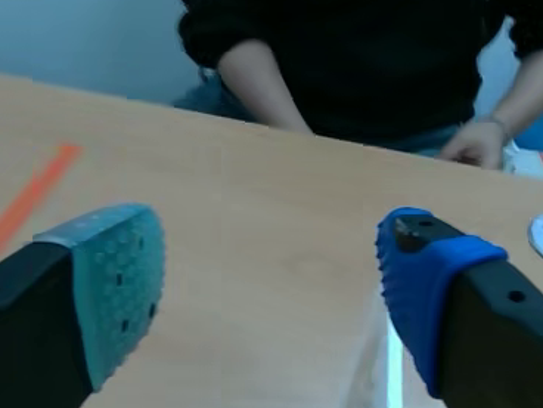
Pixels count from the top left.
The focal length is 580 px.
Q: For this image, determine the depth of the point at 225,158.
A: 57.1 cm
Q: What distance separates the point at 362,212 from the camera?
A: 53.6 cm
Q: how far is the point at 225,158 from the point at 124,405 in real life
A: 26.9 cm
Q: Given the point at 124,405 and the point at 497,179, return the one farther from the camera.
A: The point at 497,179
Q: the point at 337,90 vs the point at 186,297, which is further away
A: The point at 337,90
Q: distance from camera to the point at 359,86?
A: 78.0 cm
Q: What's the 3D distance the point at 337,90 to the point at 359,86?
A: 3.1 cm
